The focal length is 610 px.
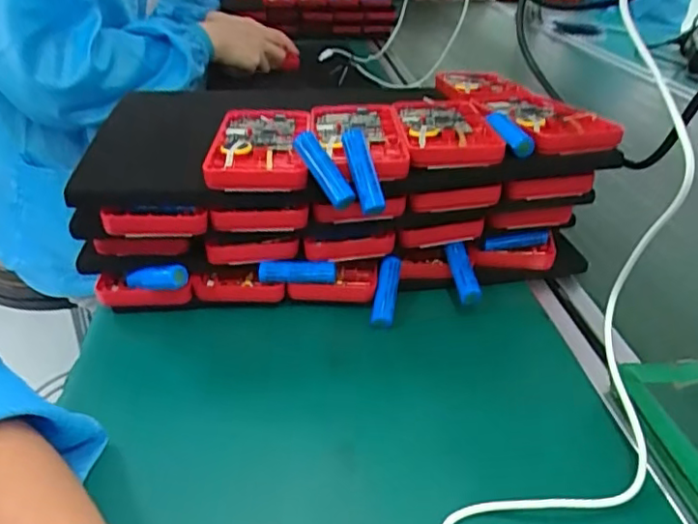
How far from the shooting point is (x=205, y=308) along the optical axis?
0.418m

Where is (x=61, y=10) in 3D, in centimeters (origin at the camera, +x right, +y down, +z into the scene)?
(-30.8, -27.0, 65.0)

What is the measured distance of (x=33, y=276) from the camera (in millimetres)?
863

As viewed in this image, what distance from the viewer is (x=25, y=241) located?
0.835 metres

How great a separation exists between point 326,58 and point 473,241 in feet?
2.202

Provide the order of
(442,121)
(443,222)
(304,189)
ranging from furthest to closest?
(442,121)
(443,222)
(304,189)

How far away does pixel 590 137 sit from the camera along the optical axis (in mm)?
394

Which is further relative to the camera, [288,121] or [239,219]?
[288,121]

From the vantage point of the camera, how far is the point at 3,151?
0.768m

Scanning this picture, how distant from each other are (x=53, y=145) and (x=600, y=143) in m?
0.676

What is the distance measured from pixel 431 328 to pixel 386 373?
1.89 inches

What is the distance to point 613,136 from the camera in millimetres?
401

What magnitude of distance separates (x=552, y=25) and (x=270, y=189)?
4.307ft

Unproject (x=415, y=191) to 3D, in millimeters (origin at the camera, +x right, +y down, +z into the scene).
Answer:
(43, -45, 391)

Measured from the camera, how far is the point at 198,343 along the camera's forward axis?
0.415m

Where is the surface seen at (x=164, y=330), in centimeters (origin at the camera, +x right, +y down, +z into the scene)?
(-12.6, 4.7, 41.6)

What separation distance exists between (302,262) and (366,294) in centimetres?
4.9

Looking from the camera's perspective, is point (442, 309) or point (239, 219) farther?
point (442, 309)

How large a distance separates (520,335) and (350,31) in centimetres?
94.6

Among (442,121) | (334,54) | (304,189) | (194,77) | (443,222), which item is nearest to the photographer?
(304,189)

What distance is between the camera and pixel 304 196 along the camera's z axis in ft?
1.229

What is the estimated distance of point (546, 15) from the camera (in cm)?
142.8
